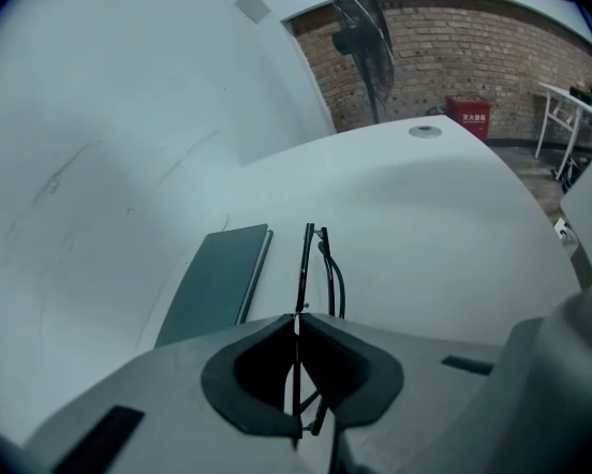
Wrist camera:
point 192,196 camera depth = 34.7 centimeters
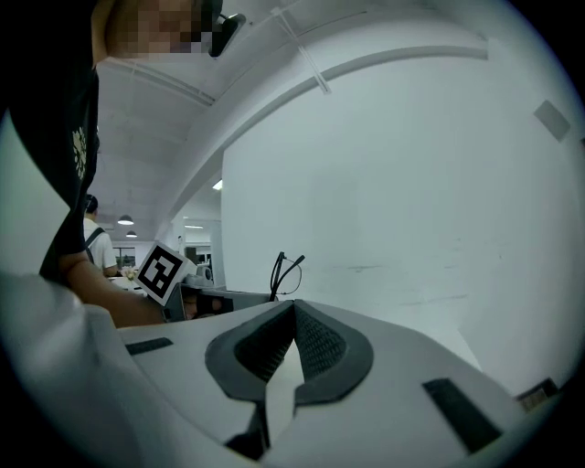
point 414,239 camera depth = 40.0 centimeters
